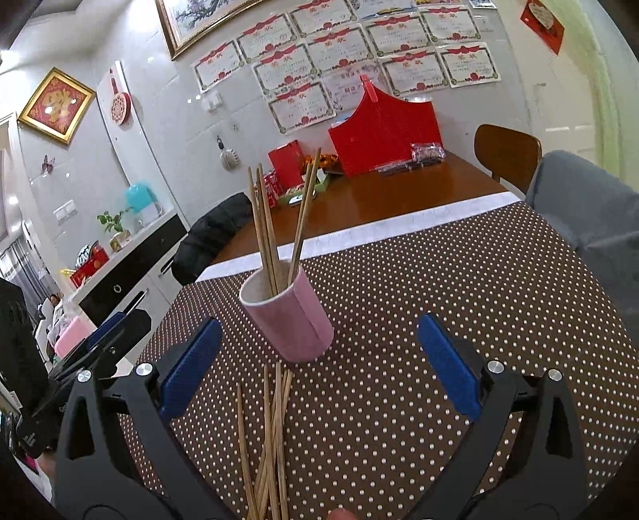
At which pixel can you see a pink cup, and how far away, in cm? (290,316), 25.7 centimetres
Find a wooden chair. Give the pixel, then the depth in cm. (507,156), 62.5 centimetres
